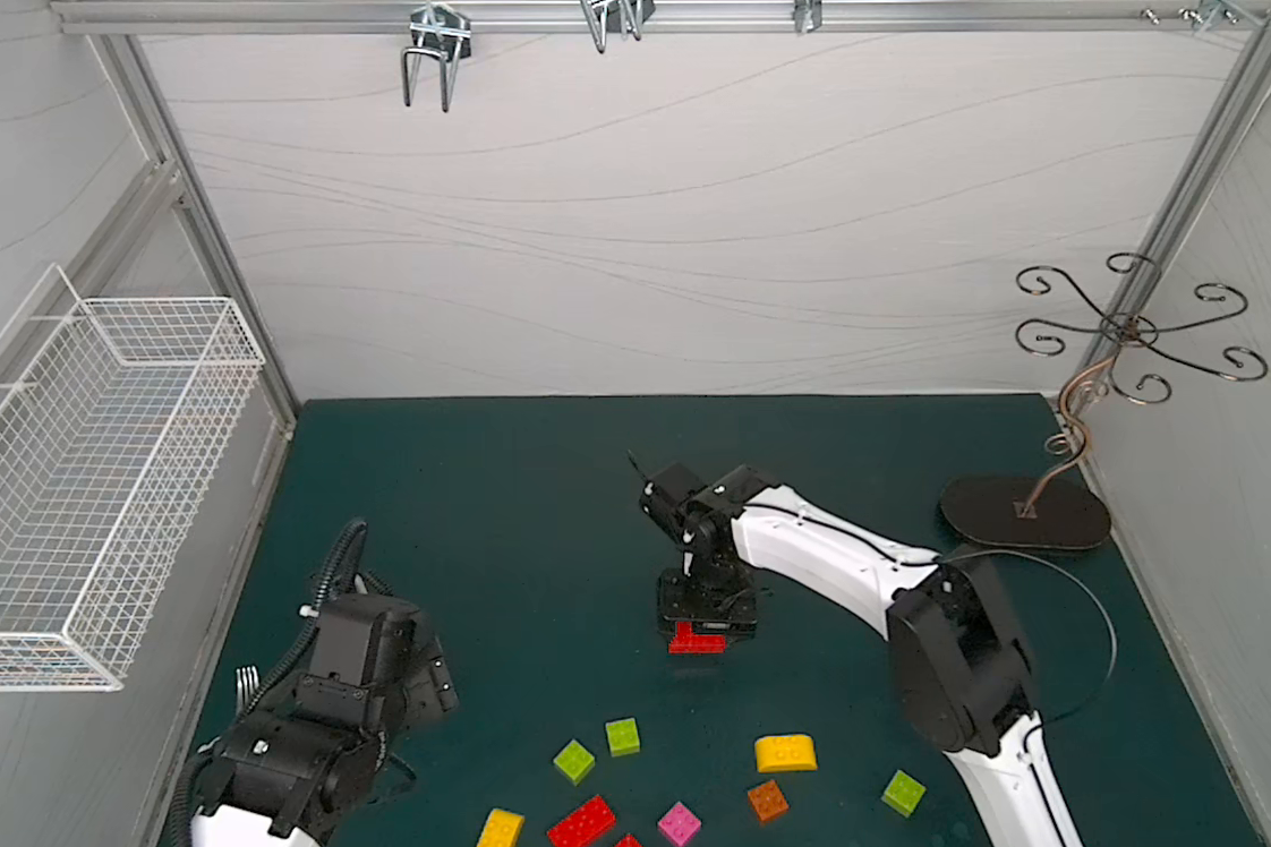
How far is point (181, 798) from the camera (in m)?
0.476
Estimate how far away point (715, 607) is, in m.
0.837
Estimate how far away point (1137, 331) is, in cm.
86.8
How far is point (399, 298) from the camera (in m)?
1.127
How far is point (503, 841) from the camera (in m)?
0.822
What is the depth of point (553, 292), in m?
1.133
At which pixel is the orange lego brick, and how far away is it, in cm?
(768, 800), 85.3 cm
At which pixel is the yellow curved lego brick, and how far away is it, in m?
(774, 752), 0.887 m
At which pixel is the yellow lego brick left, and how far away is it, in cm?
(502, 829), 83.2 cm
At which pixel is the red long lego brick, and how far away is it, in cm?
(577, 833), 82.6 cm
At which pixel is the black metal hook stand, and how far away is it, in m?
(996, 510), 1.100 m
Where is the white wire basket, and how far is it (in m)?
(34, 527), 0.699 m
